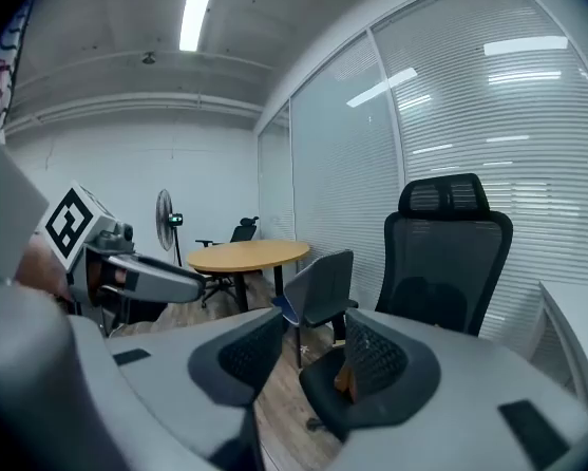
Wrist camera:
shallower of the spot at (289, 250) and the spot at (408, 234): The spot at (408, 234).
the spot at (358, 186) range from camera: 0.96 m.
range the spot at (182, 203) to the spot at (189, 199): 0.13 m.
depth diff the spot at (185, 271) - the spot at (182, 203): -2.06 m.
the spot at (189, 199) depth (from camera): 2.27 m.
